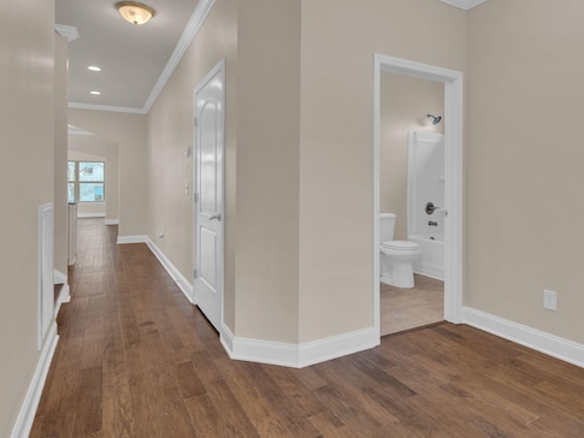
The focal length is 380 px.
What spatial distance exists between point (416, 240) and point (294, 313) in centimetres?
294

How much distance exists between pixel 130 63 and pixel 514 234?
4735 mm

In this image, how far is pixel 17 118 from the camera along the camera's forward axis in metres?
1.70

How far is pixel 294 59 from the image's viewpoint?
2313 mm

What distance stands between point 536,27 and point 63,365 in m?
3.80

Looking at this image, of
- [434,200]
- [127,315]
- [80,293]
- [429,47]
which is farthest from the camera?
[434,200]

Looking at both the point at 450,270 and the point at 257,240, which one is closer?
the point at 257,240

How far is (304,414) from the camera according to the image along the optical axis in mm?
1853

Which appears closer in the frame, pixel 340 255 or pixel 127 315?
pixel 340 255

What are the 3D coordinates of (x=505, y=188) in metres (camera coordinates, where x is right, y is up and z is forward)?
(1.58, 0.23, 2.66)

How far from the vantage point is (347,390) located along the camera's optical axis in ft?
6.76

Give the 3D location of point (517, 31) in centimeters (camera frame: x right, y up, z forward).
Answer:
(161, 134, 255)

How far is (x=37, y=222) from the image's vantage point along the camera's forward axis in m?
2.20

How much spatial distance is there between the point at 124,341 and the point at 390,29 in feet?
9.64

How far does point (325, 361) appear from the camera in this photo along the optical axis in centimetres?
242

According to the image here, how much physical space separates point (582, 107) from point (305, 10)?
1.82m

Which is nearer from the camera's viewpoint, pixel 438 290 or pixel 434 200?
pixel 438 290

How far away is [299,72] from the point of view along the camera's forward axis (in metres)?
2.30

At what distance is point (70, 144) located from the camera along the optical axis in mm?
11150

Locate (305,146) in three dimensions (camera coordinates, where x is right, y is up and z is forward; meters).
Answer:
(0.09, 0.45, 2.33)

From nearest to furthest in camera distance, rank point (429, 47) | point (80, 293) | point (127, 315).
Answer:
1. point (429, 47)
2. point (127, 315)
3. point (80, 293)

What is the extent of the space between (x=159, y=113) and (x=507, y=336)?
216 inches

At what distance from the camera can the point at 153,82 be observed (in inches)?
224
